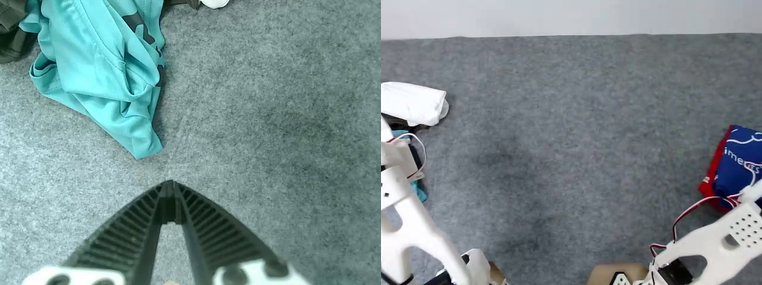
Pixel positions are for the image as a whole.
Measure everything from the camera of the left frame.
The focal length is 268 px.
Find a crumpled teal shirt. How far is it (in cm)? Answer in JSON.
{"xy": [102, 71], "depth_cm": 23.4}
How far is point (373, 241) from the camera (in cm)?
26.5
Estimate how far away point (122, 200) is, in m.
0.273
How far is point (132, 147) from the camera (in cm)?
25.4
